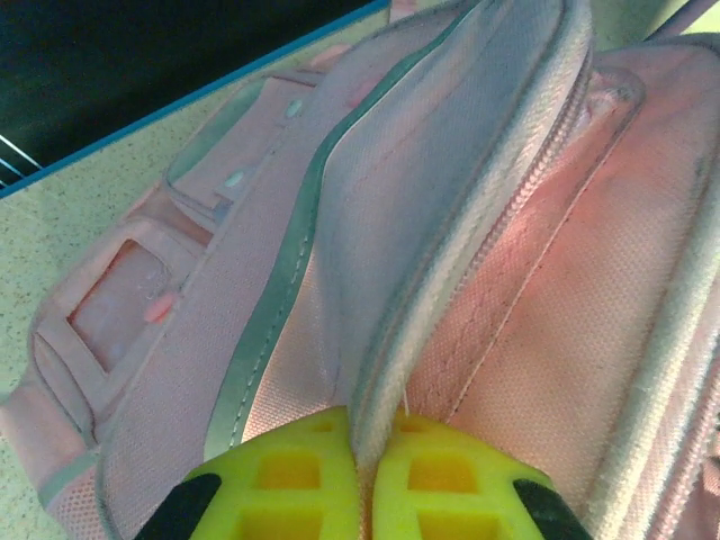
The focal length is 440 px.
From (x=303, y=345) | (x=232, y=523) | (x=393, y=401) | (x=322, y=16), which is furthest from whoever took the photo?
(x=322, y=16)

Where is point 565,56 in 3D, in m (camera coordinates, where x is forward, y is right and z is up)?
(0.081, 0.038, 0.040)

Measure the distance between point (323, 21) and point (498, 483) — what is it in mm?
499

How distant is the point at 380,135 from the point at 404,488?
0.09 m

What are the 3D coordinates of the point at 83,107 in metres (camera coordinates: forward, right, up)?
(0.405, -0.258, 0.151)

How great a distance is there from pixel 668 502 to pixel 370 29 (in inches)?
18.47

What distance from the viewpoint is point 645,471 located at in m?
0.07

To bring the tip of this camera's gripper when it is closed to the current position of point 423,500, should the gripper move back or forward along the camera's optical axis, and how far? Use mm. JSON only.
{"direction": "back", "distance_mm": 35}

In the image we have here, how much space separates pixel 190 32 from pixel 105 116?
4.62 inches

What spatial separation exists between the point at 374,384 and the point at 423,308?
1.5 cm

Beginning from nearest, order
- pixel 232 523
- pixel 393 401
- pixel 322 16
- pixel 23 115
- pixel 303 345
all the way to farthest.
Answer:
1. pixel 232 523
2. pixel 393 401
3. pixel 303 345
4. pixel 23 115
5. pixel 322 16

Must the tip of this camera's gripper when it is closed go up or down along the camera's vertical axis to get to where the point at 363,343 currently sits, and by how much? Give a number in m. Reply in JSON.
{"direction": "up", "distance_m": 0.020}

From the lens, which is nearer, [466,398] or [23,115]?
[466,398]

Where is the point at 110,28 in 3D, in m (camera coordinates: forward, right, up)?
(0.364, -0.210, 0.203)

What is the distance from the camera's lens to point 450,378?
0.295ft

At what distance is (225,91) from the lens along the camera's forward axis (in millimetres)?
429

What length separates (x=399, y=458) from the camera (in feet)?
0.22

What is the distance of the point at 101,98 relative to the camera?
1.336 ft

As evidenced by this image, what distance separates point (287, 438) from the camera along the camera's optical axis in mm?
74

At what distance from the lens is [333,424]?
80 mm

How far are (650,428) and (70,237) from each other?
441 mm

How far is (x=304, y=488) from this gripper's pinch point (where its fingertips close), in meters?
0.03

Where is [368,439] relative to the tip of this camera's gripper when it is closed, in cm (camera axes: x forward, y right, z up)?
(-2.1, 0.0, 0.6)

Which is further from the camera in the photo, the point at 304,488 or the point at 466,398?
the point at 466,398

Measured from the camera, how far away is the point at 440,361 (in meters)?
0.09

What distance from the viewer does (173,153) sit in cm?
40.7

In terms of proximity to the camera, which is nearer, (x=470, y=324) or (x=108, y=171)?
(x=470, y=324)
